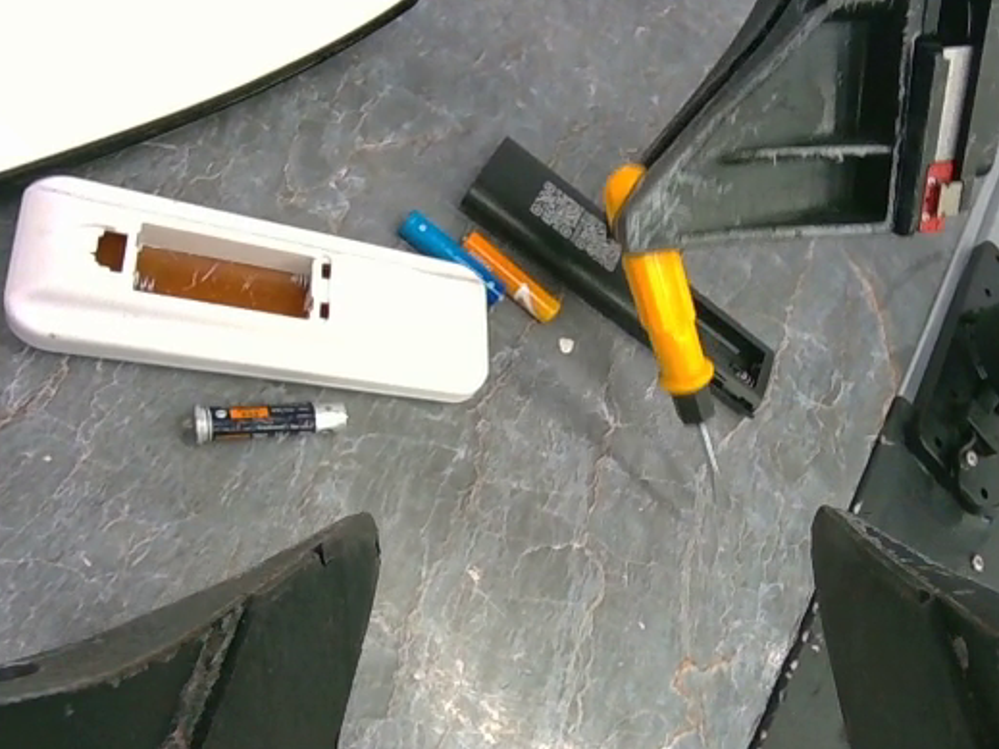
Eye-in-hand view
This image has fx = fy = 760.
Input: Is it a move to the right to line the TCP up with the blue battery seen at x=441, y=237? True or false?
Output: false
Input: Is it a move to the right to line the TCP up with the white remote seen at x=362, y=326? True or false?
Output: false
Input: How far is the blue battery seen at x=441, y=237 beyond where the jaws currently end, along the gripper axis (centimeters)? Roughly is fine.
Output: approximately 15 centimeters
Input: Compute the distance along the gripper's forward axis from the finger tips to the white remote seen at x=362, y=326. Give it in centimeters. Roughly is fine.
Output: approximately 9 centimeters
